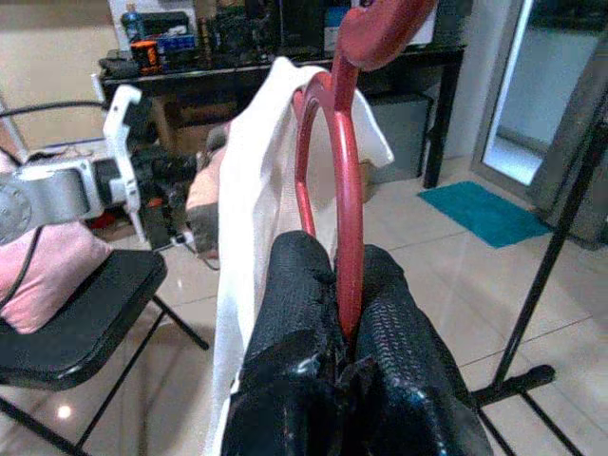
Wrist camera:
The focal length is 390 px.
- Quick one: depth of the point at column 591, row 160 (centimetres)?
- approximately 66.6 centimetres
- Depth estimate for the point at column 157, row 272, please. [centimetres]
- approximately 95.6 centimetres
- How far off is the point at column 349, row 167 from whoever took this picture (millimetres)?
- approximately 71 millimetres
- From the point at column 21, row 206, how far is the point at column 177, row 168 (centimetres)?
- approximately 14.2 centimetres
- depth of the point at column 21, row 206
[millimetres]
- approximately 346 millimetres
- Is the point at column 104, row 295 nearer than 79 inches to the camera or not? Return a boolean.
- true
